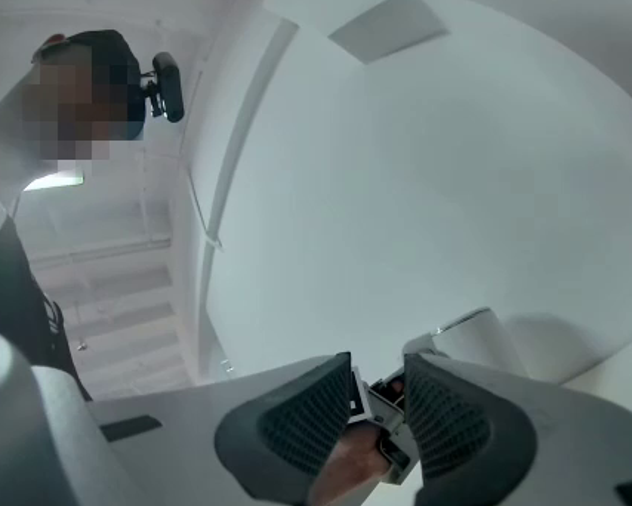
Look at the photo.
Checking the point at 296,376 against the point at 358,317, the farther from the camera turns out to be the point at 358,317.
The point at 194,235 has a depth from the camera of 167.4cm.
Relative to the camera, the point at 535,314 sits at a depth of 27.3cm.
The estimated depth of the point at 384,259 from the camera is 51.6cm.
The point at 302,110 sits 66.1cm from the camera.
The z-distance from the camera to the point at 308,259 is 73.6cm.
